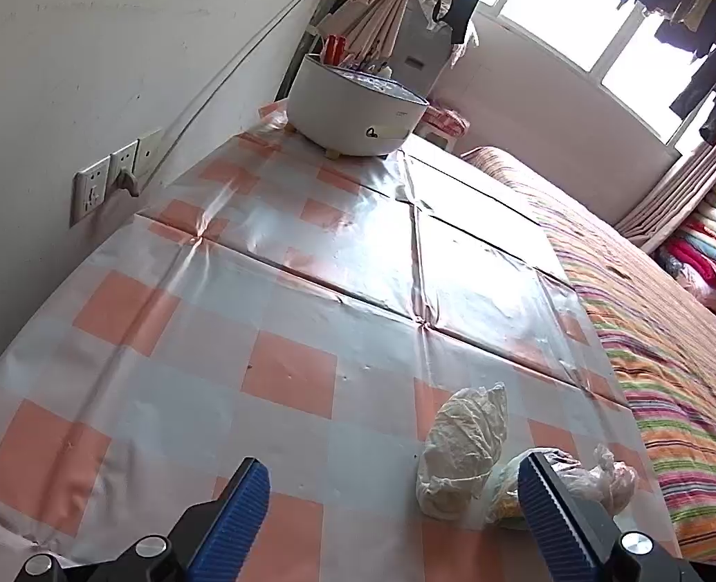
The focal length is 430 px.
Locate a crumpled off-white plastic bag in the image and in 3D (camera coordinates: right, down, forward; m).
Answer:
(463,448), at (0.060, 0.089, 0.226)

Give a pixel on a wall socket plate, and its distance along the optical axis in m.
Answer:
(89, 190), 0.547 m

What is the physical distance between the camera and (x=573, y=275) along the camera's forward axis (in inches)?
28.69

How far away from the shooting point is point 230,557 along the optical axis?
8.0 cm

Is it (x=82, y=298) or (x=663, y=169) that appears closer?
(x=82, y=298)

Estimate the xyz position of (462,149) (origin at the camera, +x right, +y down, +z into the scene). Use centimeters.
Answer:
(63.7, -90.5, 252.8)

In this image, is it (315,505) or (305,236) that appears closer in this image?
(315,505)

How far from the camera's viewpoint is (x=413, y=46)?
5.676 ft

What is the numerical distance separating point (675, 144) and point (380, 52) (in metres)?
2.235

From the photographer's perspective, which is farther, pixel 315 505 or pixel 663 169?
pixel 663 169

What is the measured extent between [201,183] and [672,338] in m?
0.894

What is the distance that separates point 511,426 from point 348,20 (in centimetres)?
162.9

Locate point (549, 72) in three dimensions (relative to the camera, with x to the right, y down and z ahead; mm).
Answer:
(1139, -1409, 2205)

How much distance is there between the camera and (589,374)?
43.5cm

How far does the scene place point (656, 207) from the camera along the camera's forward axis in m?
2.378

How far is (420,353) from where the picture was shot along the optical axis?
0.328m

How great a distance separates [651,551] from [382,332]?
27.6 centimetres

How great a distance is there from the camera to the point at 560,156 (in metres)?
2.485

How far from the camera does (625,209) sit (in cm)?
258.0
